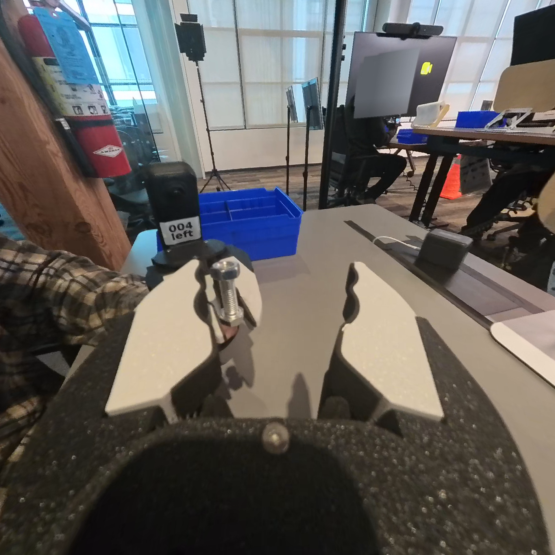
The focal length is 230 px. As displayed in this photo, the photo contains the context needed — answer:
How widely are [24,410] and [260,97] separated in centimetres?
515.5

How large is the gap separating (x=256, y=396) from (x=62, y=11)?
816 millimetres

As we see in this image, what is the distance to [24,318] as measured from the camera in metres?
0.32

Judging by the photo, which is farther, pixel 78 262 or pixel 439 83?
pixel 439 83

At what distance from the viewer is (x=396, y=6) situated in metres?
3.68

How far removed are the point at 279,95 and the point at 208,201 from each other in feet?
15.69

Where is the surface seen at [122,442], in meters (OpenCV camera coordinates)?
(-0.034, 0.037, 0.051)

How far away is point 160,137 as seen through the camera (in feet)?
12.81

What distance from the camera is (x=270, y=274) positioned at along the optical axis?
47.6 centimetres

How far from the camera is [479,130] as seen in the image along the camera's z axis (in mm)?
1548

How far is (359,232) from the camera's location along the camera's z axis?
628mm

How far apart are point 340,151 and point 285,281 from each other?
2.28 meters

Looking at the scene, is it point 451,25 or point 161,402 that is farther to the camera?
point 451,25

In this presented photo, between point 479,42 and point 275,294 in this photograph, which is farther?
point 479,42

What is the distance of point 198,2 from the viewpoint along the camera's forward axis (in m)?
3.39

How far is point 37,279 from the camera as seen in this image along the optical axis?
1.069 ft

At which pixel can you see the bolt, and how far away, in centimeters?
(226, 288), 14.8 centimeters

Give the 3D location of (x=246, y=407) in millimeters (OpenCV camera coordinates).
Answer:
(-35, 146, 262)

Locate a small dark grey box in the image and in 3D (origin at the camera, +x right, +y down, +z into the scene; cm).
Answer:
[441, 251], at (33.1, -5.3, 47.0)

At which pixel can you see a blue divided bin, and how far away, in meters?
(255,237), 0.475 meters
